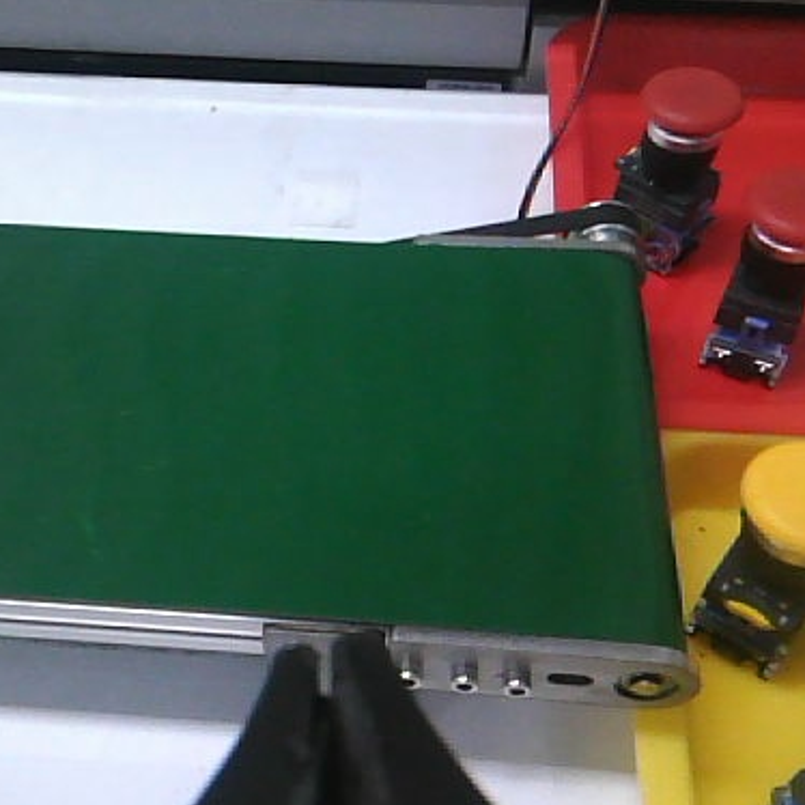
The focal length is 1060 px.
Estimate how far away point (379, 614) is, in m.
0.28
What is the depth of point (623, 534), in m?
0.29
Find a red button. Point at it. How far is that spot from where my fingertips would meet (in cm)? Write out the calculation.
Where the fingertips would meet: at (347, 726), depth ≈ 11.7 cm
Red button: at (694, 100), depth ≈ 39.9 cm
Ahead = object depth − fingertip depth = 39.9 − 11.7 = 28.2 cm
Right of the fingertips ≈ 13.7 cm
Down from the fingertips ≈ -15.8 cm
Total distance = √(ahead² + right² + down²) = √(28.2² + 13.7² + (-15.8)²) = 35.1 cm
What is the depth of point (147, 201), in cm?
49.7
